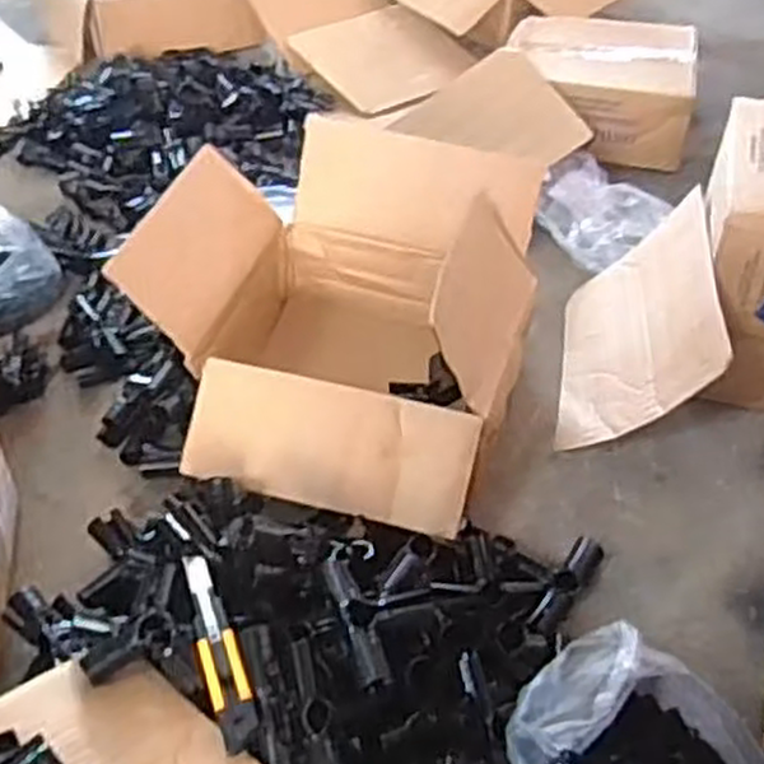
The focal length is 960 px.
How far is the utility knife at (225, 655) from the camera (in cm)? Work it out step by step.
Opposite edges: (187, 554), (246, 748)
Actual span across the line of sight ≈ 17.4 cm
Span in pixels = √((246 − 187)² + (748 − 554)²) = 203 px
Depth = focal length × actual span ÷ span in pixels = 960 × 17.4 ÷ 203 = 82.3 cm
